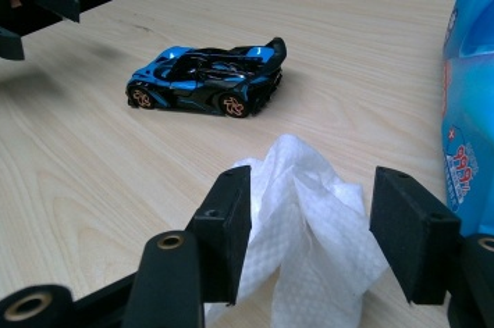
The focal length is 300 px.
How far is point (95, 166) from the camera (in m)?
0.221
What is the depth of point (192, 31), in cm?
37.1
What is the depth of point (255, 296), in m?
0.140
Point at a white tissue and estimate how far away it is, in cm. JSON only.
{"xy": [313, 310], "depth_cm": 10.5}
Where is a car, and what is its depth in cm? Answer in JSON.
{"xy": [216, 81], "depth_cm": 22.4}
